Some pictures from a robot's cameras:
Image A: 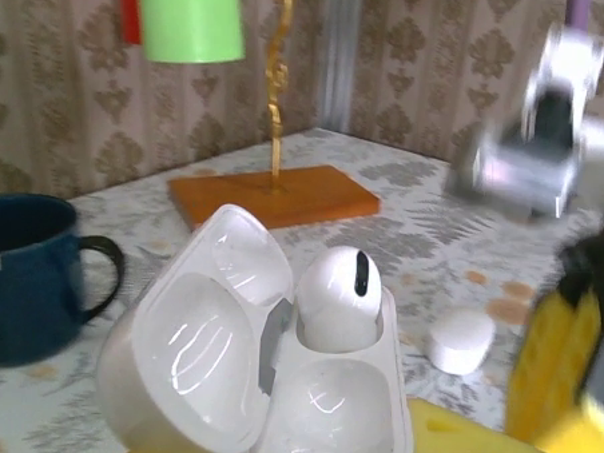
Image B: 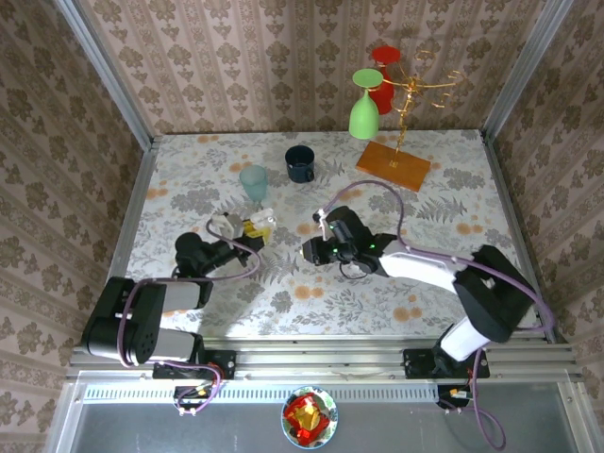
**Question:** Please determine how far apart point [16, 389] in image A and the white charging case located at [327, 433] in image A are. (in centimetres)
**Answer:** Approximately 31.9 centimeters

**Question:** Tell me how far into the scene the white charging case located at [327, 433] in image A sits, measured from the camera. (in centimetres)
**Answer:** Approximately 6.5 centimeters

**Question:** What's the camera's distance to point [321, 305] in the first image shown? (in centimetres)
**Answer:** Approximately 8.7 centimeters

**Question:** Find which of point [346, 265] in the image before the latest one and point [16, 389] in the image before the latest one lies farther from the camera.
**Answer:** Point [16, 389] in the image before the latest one

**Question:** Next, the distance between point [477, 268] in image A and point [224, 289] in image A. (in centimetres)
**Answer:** Approximately 45.6 centimeters

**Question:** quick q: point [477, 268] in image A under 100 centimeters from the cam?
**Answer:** Yes

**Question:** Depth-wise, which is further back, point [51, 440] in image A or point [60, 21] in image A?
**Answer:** Point [60, 21] in image A

